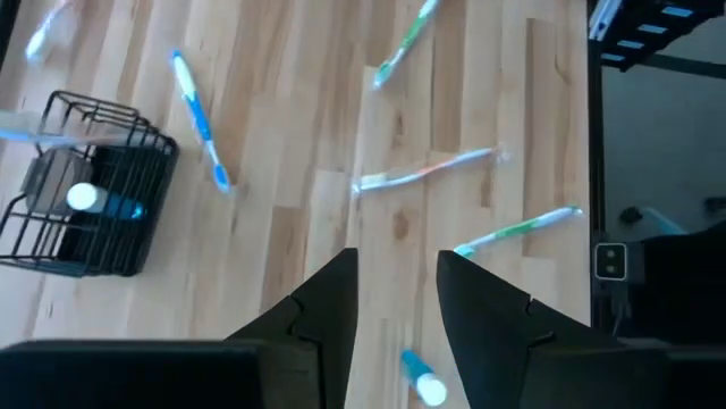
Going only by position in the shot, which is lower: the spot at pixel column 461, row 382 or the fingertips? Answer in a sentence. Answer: In the shot, the spot at pixel column 461, row 382 appears lower than the fingertips.
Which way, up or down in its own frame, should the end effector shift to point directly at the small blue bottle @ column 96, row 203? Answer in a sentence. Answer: For pointing at the small blue bottle @ column 96, row 203, the required vertical shift in the gripper's own frame is down.
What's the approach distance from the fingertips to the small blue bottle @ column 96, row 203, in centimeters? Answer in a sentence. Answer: The axial distance from the jaws to the small blue bottle @ column 96, row 203 is 19.8 cm.
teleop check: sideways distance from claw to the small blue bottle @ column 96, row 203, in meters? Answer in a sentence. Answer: The lateral offset of the small blue bottle @ column 96, row 203 from the gripper fingertips is 0.242 m to the left.
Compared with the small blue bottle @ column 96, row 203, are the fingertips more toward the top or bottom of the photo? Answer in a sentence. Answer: The fingertips are nearer the bottom of the photo than the small blue bottle @ column 96, row 203.
